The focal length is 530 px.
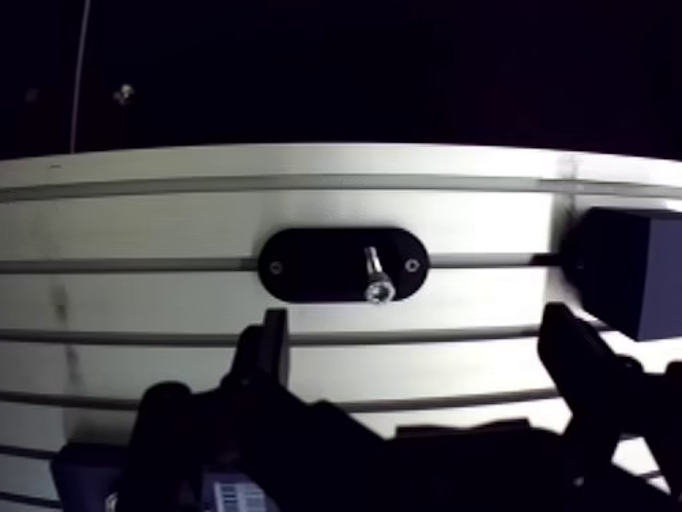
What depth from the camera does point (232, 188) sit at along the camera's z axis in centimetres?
31.9

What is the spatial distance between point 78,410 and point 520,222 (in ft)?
1.102

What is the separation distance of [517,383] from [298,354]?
157mm

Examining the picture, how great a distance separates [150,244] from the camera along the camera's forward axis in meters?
0.315

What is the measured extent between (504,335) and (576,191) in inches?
4.43

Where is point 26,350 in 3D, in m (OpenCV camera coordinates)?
(-0.224, 0.068, 0.321)

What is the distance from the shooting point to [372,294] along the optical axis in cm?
27.8

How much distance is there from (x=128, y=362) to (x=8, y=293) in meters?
0.102

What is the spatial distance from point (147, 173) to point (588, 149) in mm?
293

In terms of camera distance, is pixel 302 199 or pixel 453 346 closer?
pixel 302 199

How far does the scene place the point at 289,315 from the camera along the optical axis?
0.331 meters

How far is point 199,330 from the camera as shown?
0.327 meters

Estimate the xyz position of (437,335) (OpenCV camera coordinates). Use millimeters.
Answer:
(65, 53, 345)

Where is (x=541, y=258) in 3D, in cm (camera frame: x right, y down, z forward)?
(13.8, 0.1, 34.3)

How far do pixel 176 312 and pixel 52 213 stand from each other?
0.108 meters

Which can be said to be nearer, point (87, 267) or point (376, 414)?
point (87, 267)

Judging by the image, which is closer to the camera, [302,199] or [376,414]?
[302,199]

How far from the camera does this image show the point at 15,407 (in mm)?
328

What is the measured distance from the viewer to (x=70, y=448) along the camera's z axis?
1.074ft

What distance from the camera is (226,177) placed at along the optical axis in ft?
1.034

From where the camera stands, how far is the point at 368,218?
32.3cm
